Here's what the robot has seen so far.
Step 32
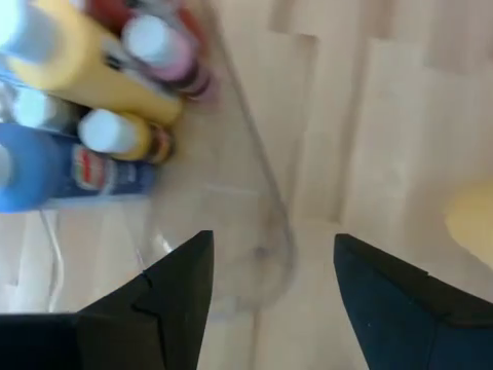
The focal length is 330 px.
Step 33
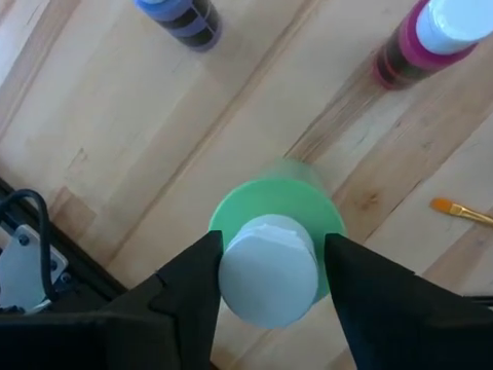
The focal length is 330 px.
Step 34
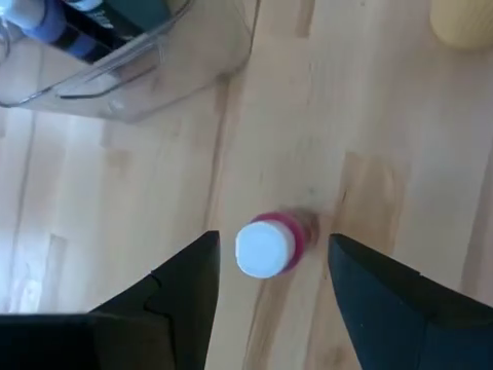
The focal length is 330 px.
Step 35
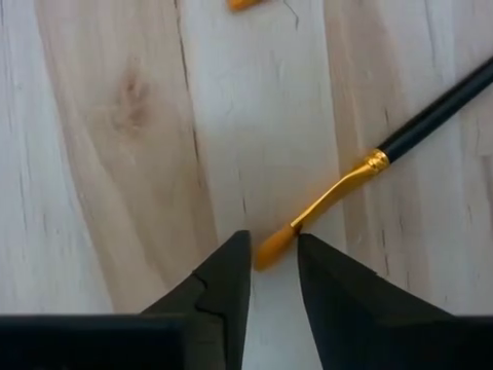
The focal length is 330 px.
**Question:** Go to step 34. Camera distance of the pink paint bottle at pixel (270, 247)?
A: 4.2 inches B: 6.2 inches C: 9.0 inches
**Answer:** B

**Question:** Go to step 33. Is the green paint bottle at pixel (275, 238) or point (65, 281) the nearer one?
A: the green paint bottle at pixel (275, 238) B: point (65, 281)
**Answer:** A

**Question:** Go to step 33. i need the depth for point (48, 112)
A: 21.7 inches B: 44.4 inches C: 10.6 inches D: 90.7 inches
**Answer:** C

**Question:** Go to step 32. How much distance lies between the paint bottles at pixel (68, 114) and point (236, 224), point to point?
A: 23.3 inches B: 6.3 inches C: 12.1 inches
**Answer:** B

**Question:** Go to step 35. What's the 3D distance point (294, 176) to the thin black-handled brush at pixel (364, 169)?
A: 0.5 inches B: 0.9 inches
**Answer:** B

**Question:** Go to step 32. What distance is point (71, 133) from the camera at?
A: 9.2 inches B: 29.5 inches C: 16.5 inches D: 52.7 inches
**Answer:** A

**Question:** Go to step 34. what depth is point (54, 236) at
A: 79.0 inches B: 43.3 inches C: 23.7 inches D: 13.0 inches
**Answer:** D

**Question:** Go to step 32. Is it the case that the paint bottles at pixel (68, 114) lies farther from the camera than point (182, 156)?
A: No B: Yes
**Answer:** A

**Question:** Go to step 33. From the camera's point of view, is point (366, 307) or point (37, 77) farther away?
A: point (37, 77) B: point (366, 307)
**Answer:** A

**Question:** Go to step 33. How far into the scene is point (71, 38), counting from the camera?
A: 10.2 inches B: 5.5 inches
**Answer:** A

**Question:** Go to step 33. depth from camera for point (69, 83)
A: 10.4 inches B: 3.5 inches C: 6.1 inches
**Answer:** A

